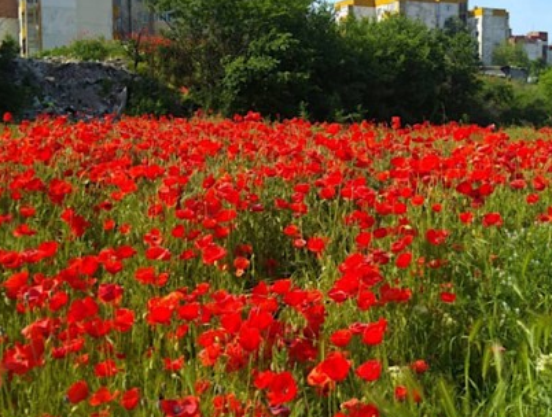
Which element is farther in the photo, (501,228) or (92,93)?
(92,93)

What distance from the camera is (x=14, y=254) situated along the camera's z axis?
8.67ft

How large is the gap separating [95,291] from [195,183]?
1.60m

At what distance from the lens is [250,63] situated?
63.2 feet

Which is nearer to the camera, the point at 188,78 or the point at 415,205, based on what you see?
the point at 415,205

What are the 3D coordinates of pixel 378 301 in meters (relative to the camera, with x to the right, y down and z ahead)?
(0.37, 0.34, 2.51)

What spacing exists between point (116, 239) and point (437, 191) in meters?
1.87

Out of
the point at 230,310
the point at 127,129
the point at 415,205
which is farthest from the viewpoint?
the point at 127,129

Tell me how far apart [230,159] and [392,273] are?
9.63ft

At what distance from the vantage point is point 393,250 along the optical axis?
290cm

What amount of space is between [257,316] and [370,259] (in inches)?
31.9

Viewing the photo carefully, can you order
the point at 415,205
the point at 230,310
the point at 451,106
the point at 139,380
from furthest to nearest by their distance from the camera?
1. the point at 451,106
2. the point at 415,205
3. the point at 139,380
4. the point at 230,310

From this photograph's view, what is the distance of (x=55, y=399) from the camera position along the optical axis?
2.18m

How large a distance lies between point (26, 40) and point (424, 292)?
50.4 m

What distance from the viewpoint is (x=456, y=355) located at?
2.79 metres

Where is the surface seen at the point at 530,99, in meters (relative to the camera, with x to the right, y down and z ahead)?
(12.63, -5.41, 33.38)

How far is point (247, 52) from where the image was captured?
20.5 meters

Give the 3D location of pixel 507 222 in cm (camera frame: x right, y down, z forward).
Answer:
(129, 8, 379)

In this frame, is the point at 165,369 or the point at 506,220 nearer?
the point at 165,369

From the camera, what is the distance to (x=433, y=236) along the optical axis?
292 cm

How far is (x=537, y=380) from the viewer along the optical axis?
2326 mm

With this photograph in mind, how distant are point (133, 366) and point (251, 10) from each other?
761 inches

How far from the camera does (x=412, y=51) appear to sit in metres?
25.8
